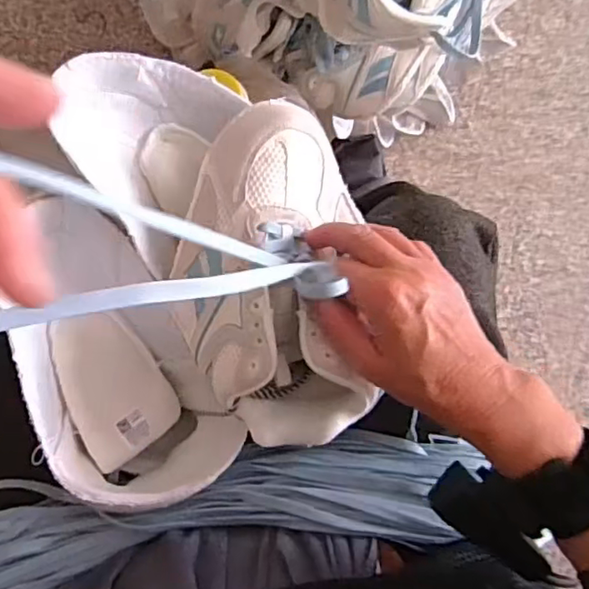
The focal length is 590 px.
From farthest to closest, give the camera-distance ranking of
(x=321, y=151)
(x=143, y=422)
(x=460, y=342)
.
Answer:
1. (x=143, y=422)
2. (x=321, y=151)
3. (x=460, y=342)

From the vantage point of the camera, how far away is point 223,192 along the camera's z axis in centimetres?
38.3

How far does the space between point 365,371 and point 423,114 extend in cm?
64.7

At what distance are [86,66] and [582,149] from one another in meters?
0.799

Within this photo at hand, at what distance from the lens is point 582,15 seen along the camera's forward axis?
0.955 m

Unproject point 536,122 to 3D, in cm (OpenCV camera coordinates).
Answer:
(37.2, -27.1, 92.8)

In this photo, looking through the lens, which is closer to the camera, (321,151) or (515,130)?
(321,151)

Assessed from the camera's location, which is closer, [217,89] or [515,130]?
[217,89]

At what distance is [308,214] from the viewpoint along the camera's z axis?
41.0 centimetres

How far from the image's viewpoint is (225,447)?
0.456 metres

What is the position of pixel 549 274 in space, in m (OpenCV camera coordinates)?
(0.377, -0.033, 0.903)

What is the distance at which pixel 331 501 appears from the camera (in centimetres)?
40.4

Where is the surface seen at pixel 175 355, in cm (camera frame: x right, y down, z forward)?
(-9.6, 4.7, 46.2)

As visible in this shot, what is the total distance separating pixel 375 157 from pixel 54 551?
0.599 metres

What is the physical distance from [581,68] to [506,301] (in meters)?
0.398

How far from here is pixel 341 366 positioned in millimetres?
375

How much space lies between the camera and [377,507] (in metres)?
0.402

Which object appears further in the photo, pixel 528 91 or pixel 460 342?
pixel 528 91

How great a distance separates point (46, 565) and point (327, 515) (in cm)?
20.1

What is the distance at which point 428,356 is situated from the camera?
0.330 m

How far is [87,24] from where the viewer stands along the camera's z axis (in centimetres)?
89.3

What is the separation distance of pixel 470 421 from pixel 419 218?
0.162m

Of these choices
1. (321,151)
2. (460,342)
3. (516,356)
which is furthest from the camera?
(516,356)
